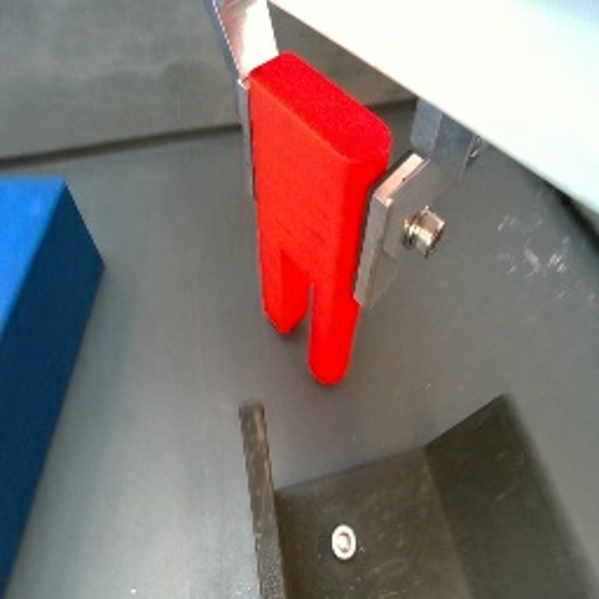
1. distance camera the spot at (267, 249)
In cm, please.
Approximately 16.4 centimeters
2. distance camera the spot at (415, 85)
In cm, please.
Approximately 7.6 centimeters
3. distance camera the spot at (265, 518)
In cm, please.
Approximately 10.1 centimeters
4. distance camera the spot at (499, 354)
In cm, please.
Approximately 19.8 centimeters
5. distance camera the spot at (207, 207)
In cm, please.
Approximately 25.0 centimeters
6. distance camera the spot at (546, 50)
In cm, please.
Approximately 6.0 centimeters
